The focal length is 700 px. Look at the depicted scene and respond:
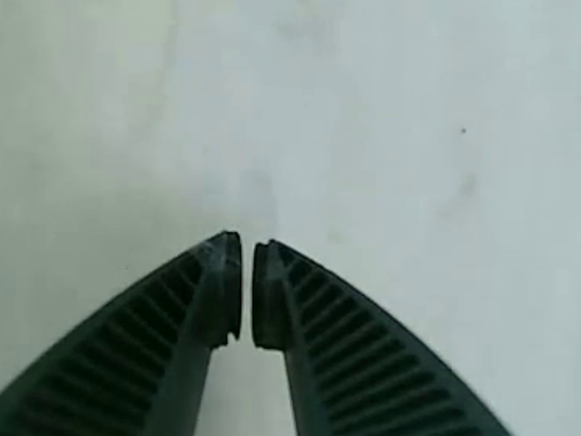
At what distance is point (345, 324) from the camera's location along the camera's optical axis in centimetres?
11.0

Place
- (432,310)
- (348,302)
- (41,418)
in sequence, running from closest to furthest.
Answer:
(41,418)
(348,302)
(432,310)

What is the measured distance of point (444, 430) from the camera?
89 millimetres

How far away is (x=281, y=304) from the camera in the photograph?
0.119m

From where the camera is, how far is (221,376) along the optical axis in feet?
0.479

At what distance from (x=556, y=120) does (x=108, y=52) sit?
10.3 centimetres

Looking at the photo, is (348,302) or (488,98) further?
(488,98)

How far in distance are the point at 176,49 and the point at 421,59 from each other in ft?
0.186

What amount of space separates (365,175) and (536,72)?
46 mm

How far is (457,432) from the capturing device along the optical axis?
0.089 m

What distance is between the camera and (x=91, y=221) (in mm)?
153

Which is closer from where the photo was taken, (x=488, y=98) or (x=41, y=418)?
(x=41, y=418)

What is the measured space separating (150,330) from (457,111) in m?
0.088

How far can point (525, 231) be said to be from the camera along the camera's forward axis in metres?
0.151

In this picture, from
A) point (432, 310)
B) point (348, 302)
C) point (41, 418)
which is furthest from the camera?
point (432, 310)

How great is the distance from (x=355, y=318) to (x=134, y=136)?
0.240ft

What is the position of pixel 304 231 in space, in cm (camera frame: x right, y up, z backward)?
(0.3, -0.3, -15.2)

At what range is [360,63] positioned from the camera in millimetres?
159

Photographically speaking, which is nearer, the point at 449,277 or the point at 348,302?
the point at 348,302

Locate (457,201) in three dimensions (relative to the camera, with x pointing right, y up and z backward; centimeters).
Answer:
(3.6, 0.4, -15.3)

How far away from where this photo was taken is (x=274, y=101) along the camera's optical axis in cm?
15.8

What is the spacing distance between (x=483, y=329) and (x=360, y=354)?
53 millimetres

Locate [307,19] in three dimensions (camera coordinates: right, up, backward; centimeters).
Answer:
(0.4, 4.7, -16.2)
